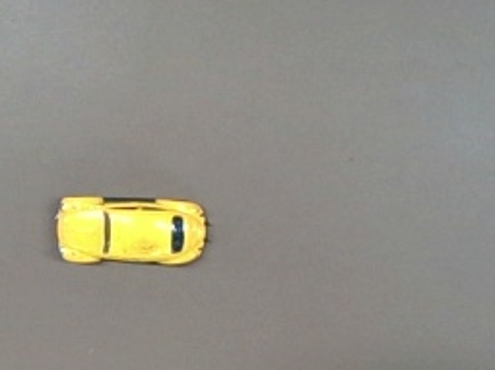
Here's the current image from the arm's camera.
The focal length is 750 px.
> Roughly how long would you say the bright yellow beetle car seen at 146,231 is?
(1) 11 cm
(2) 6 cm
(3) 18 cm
1
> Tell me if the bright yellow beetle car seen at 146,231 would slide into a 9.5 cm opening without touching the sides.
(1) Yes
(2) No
1
